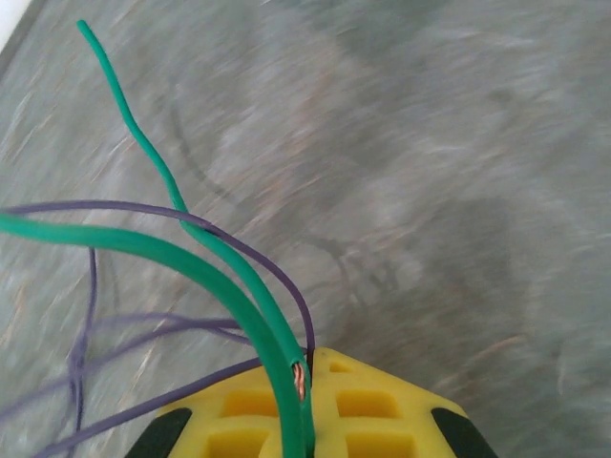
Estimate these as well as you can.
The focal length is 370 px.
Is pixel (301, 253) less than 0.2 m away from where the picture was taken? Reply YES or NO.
YES

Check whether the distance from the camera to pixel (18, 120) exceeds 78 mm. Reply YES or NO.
YES

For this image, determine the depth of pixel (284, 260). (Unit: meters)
About 0.110 m.

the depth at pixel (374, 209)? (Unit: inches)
It's about 4.0 in away.

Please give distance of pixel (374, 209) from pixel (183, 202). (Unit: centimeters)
That's roughly 6.3 cm.

